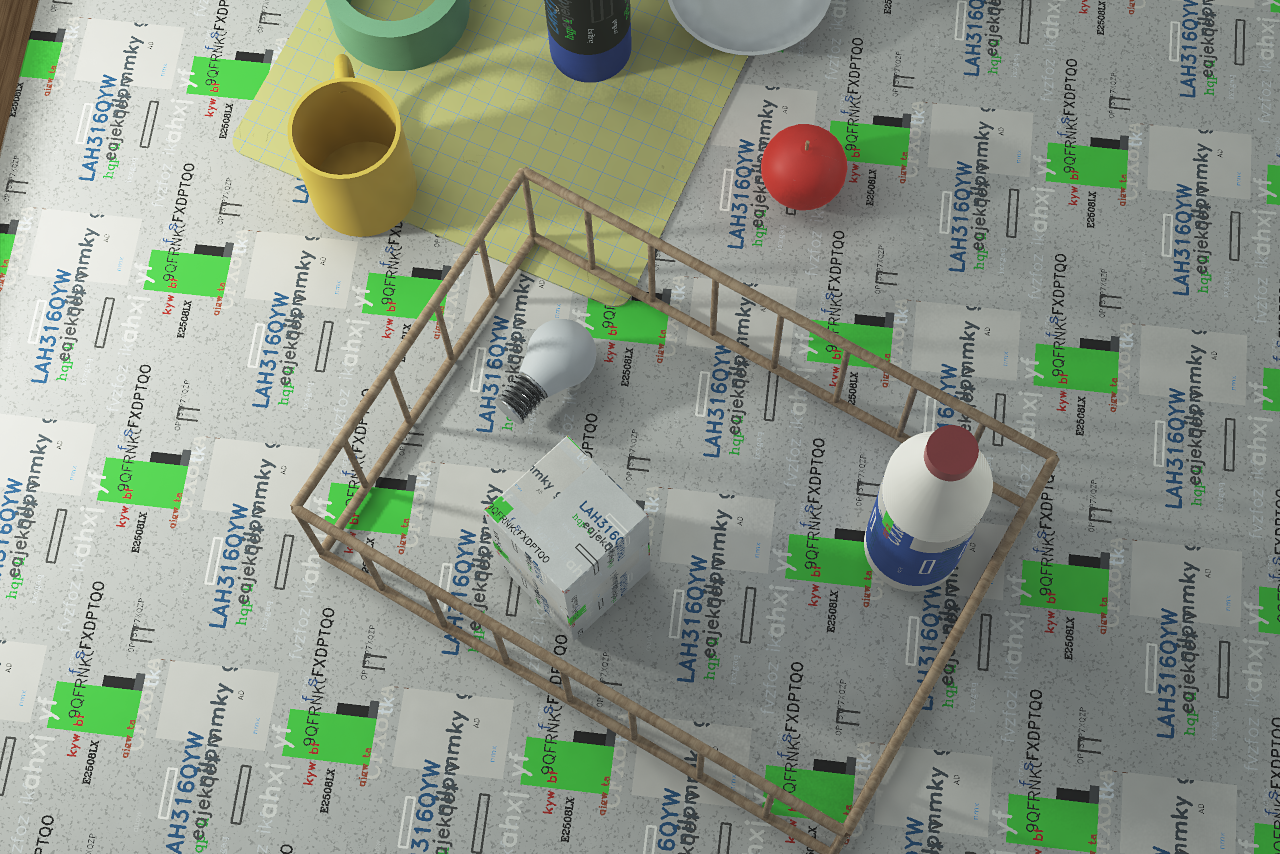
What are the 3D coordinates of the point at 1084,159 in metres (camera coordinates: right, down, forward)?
(0.318, -0.191, 1.423)

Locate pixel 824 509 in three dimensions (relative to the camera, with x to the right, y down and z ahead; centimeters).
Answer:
(12.4, 5.6, 134.0)

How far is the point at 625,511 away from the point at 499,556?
12.8 centimetres

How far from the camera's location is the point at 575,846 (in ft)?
4.162

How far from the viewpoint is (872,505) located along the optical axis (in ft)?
4.398

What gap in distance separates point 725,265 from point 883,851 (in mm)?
418

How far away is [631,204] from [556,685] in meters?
0.351

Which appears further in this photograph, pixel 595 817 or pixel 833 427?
pixel 833 427

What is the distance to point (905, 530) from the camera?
3.951 ft

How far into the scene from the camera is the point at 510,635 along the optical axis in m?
1.199

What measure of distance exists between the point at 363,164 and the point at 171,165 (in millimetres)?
140

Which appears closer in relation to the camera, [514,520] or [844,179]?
[514,520]

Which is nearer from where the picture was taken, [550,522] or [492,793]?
[550,522]

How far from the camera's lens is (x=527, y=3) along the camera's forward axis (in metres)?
1.469

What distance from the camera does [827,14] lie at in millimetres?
1465

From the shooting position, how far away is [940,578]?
129.9 cm

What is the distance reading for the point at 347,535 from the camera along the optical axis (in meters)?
1.222

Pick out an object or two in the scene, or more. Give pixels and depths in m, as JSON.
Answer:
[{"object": "bulb", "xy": [548, 367], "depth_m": 1.331}, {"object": "mug", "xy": [350, 143], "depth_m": 1.428}]
